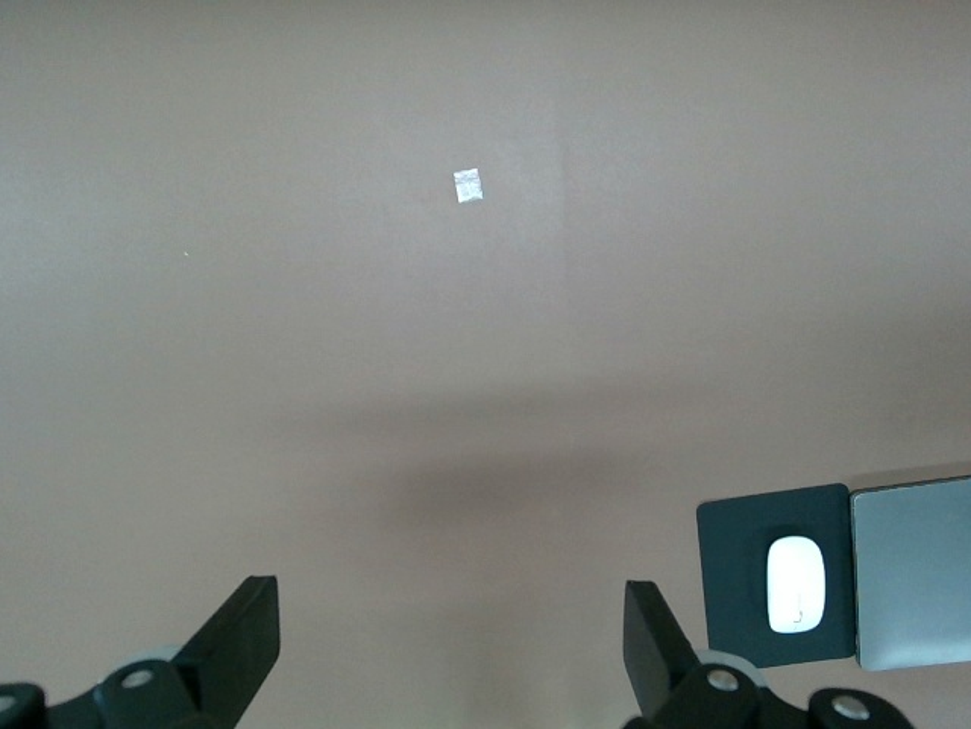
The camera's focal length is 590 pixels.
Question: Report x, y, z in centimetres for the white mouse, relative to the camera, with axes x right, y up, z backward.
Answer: 32.5, -21.1, -62.3

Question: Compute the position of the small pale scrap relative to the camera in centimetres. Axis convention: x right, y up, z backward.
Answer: -2.3, 18.6, -57.6

